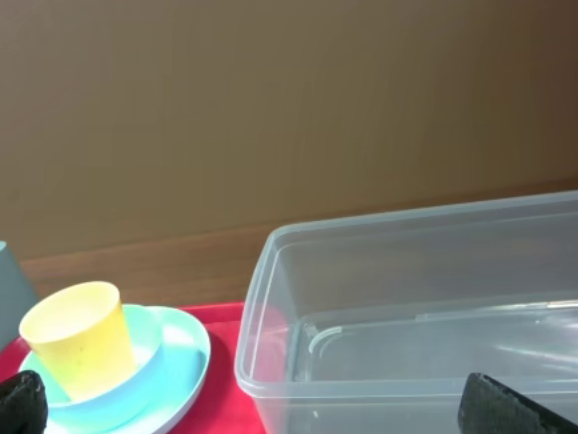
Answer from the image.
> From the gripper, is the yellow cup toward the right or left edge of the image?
Left
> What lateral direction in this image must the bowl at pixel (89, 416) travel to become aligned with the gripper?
Right
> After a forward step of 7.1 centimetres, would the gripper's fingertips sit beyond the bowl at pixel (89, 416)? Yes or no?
No
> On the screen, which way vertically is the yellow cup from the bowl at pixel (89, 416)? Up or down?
Up
